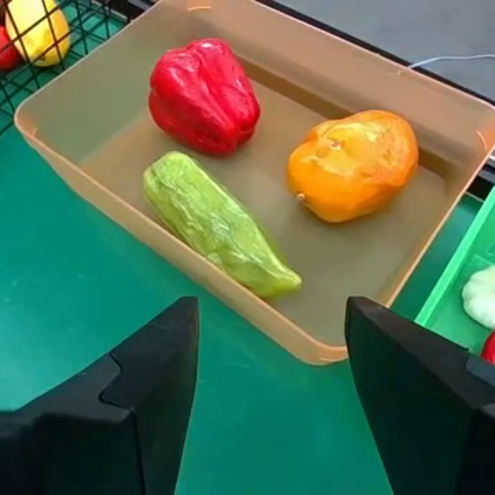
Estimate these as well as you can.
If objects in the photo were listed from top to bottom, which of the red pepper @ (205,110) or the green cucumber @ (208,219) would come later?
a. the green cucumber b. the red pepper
a
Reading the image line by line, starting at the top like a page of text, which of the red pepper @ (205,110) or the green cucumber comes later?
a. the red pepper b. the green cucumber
b
